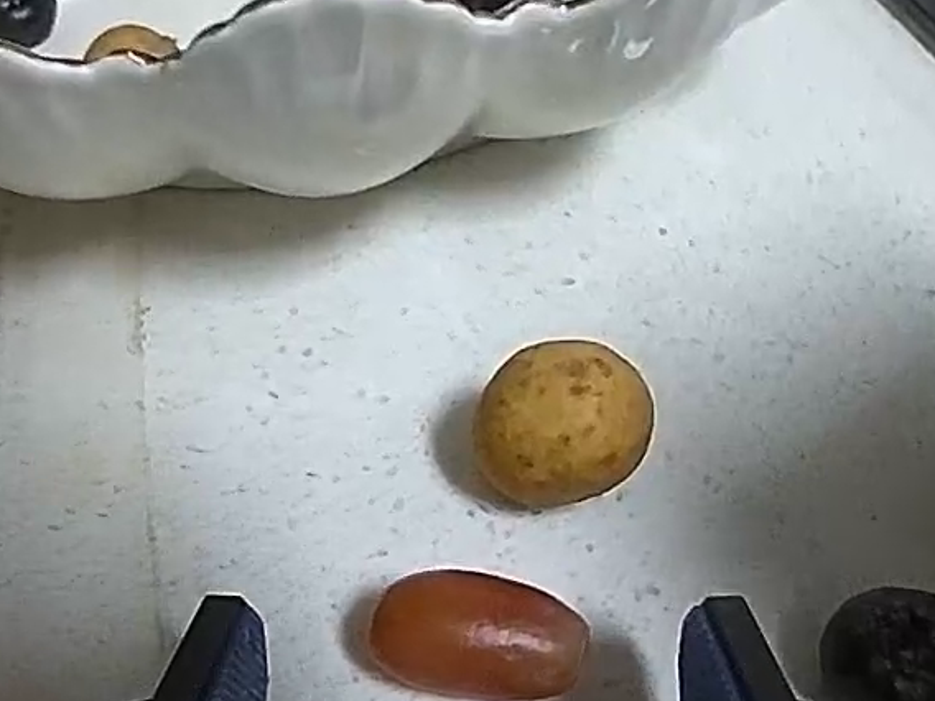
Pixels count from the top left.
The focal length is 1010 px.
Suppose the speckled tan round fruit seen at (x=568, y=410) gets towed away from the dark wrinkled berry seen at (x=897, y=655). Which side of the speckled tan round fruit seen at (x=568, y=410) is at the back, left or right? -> right
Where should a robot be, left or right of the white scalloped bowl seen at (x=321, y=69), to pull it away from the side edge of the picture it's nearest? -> right
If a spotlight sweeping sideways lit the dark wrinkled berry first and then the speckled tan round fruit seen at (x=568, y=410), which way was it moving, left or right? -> left
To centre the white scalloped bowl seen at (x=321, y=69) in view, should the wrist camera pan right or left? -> left
